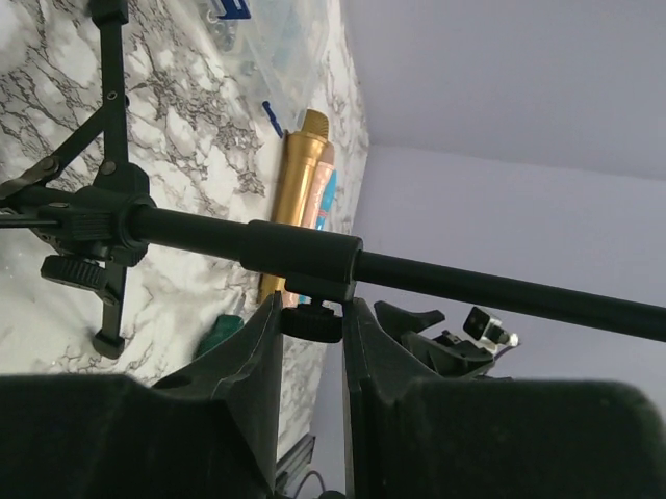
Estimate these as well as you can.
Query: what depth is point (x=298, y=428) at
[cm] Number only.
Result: 81.4
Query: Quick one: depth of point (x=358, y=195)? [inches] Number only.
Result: 39.4
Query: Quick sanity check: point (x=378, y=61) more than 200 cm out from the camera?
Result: No.
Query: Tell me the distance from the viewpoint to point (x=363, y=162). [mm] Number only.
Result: 987
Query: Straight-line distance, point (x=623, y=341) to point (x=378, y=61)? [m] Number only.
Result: 0.779
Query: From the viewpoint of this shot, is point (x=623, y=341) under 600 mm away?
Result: No.
